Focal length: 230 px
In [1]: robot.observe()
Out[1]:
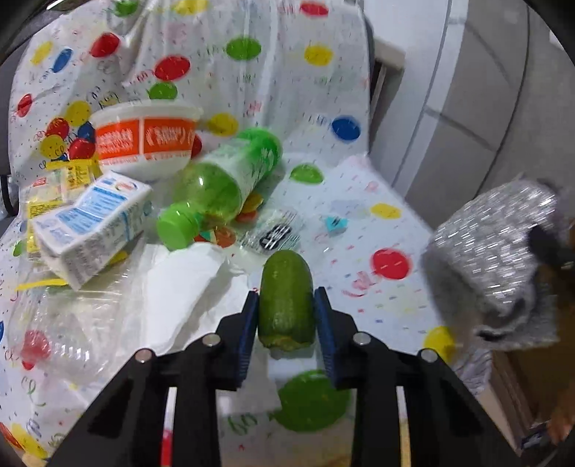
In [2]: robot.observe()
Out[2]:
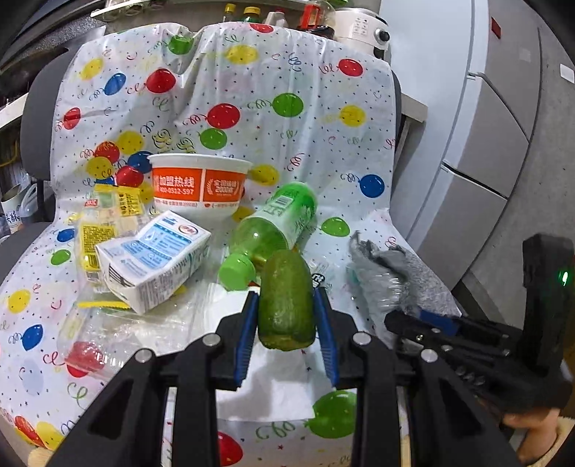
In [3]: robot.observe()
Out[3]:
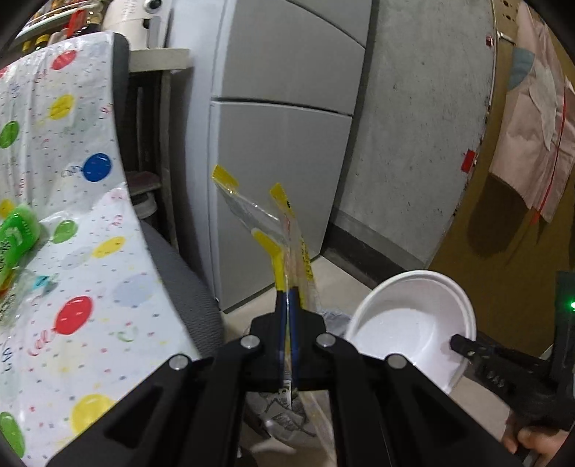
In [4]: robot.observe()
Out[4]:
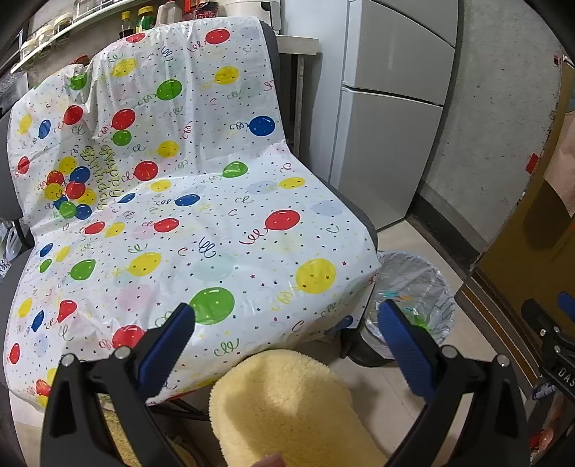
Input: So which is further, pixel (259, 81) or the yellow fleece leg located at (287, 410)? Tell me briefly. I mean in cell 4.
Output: Pixel (259, 81) is farther.
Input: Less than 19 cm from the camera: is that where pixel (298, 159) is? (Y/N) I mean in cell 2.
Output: N
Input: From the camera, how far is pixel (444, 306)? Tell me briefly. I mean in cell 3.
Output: I'd estimate 18.6 cm.
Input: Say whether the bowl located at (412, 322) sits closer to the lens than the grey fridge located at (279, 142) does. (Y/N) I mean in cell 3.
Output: Y
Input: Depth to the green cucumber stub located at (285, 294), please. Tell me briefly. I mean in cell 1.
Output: It's about 11.2 cm away.
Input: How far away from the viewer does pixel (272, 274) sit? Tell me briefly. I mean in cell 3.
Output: Somewhere near 77.4 cm.
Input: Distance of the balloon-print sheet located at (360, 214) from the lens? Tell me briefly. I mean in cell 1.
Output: Approximately 27.9 cm.
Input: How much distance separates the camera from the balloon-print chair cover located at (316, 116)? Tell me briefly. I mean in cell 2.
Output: Somewhere near 34.0 cm.
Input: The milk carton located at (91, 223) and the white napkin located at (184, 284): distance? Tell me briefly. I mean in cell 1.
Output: Roughly 9.1 cm in a straight line.
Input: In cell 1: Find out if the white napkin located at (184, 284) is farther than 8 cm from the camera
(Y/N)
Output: Y
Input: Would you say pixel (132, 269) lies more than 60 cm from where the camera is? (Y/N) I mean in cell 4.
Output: N
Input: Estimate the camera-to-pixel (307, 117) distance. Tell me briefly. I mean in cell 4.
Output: I'd estimate 67.3 cm.
